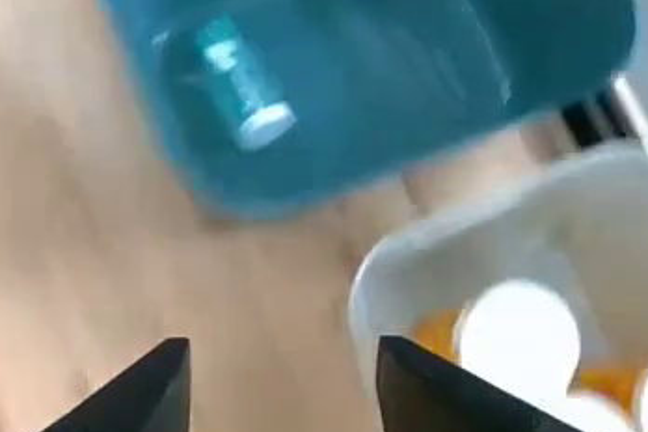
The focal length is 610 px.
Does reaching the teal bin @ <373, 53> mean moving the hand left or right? right
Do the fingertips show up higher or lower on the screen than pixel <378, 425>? higher
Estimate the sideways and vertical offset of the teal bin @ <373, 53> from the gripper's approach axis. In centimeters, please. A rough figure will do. right 6 cm and up 5 cm
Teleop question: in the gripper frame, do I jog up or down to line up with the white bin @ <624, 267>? down
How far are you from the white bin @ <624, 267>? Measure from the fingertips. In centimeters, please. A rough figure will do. about 22 cm
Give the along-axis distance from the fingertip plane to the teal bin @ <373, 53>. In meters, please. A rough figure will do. about 0.23 m
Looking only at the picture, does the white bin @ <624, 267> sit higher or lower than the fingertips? higher
